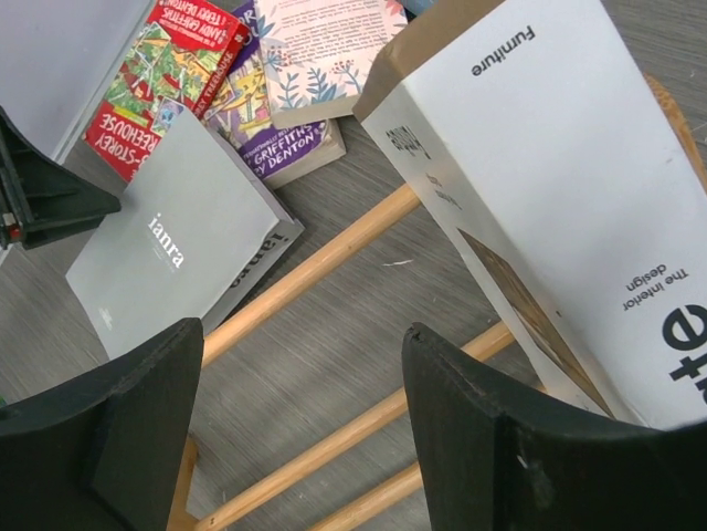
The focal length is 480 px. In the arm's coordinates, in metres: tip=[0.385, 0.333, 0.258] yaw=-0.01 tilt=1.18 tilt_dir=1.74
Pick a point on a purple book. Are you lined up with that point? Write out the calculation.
Purple book: pixel (281, 152)
Spot straight below the gripper: (426, 373)
Gap right in the picture ≈ -0.110 m
Gap up in the picture ≈ 0.193 m
Picture right, in the arm's axes = (cos(yaw), sin(yaw)) = (cos(-0.01), sin(-0.01)) = (1.000, -0.010)
Picture up, in the arm's axes = (-sin(yaw), cos(yaw)) = (0.010, 1.000)
Move = gap right * picture right + gap up * picture up = -0.110 * (1.000, -0.010) + 0.193 * (0.010, 1.000) = (-0.108, 0.194) m
Target = tip + move = (0.385, 0.333) + (-0.108, 0.194) = (0.277, 0.527) m
Length of the move = sqrt((-0.108)^2 + 0.194^2) = 0.222 m
Lined up (within 0.02 m)? 0.222 >= 0.02, so no
